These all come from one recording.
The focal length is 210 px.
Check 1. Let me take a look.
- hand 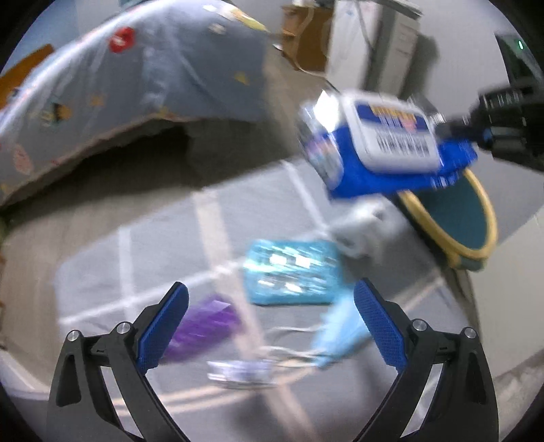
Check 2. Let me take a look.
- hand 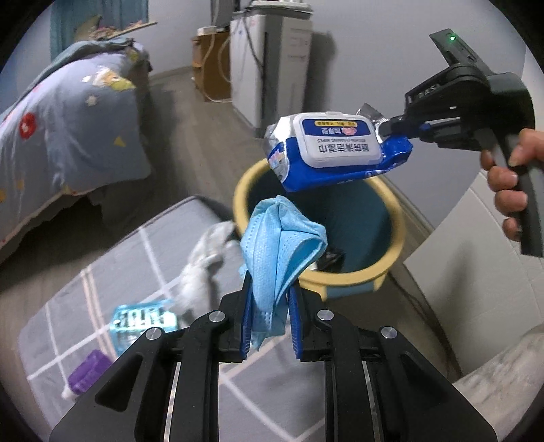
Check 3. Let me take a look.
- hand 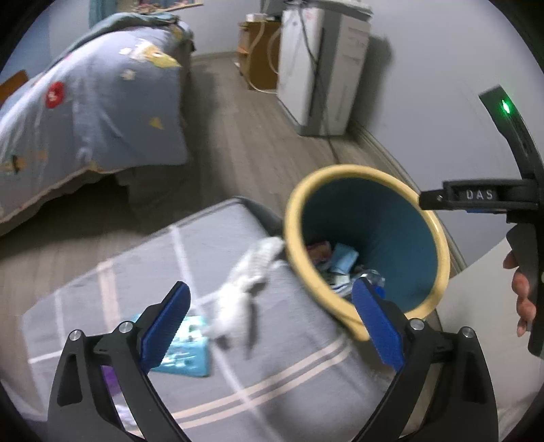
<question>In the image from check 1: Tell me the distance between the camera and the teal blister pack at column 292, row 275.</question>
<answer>0.21 meters.</answer>
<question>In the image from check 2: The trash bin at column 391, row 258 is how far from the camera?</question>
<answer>0.24 meters.</answer>
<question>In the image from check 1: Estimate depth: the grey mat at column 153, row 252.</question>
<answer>0.22 meters.</answer>
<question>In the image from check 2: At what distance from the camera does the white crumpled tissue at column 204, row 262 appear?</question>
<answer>0.24 meters.</answer>
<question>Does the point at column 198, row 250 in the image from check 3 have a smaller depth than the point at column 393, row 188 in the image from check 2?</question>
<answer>Yes.</answer>
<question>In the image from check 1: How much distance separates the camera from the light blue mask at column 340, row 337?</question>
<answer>0.16 meters.</answer>
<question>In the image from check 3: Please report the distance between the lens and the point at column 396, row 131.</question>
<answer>0.63 meters.</answer>
